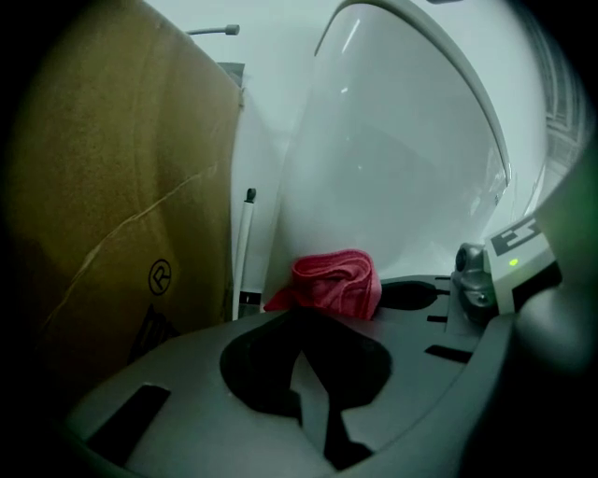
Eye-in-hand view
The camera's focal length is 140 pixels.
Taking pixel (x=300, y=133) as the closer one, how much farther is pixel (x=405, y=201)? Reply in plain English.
About 0.043 meters.

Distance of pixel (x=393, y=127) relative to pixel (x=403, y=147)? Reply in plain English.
Estimated: 0.051 meters.

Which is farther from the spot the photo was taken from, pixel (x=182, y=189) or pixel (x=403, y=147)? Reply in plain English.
Pixel (x=403, y=147), I'd say.

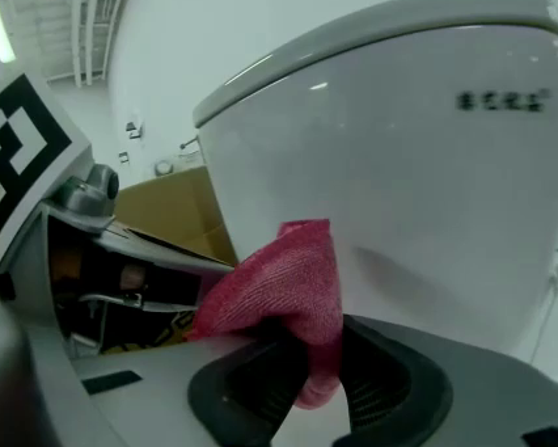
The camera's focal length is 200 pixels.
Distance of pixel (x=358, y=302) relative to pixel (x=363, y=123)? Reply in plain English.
Estimated: 0.151 meters.

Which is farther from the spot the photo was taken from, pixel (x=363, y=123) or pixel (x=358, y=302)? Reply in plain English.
Pixel (x=358, y=302), I'd say.

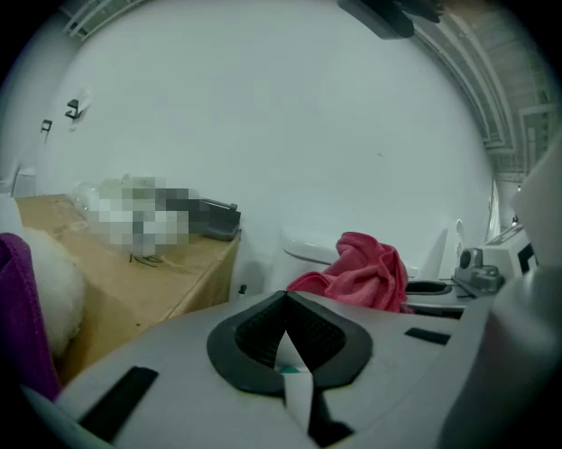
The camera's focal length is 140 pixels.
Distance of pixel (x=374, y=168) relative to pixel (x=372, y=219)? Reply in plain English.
Estimated: 0.189 meters.

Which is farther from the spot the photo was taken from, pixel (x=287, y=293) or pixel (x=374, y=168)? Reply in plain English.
Pixel (x=374, y=168), I'd say.

